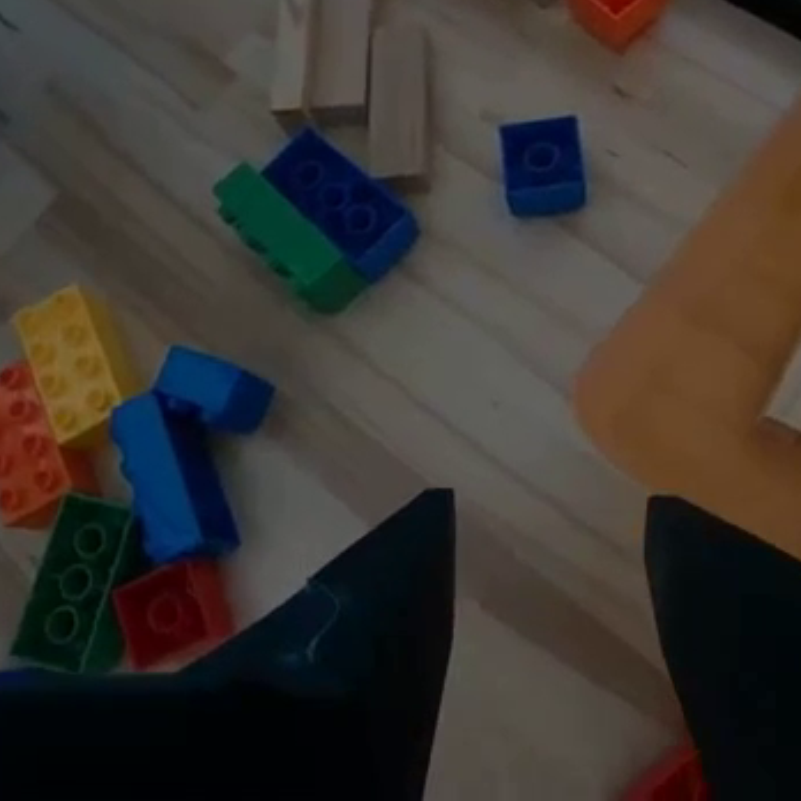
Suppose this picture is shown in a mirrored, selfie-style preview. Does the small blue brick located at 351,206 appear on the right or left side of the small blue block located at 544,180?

right

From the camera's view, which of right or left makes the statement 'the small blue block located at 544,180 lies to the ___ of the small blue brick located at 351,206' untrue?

left

